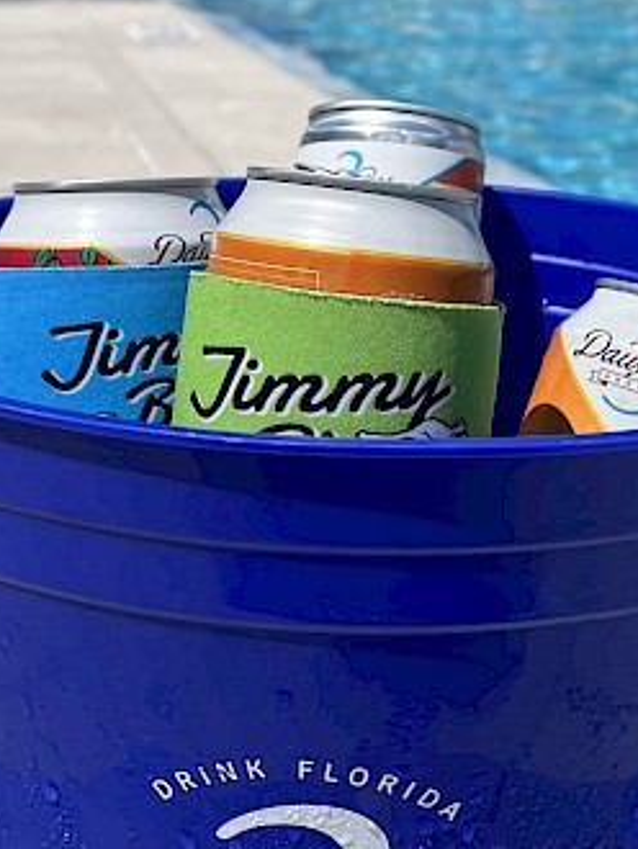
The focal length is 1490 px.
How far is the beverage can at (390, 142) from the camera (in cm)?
46.9
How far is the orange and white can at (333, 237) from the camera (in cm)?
35.6
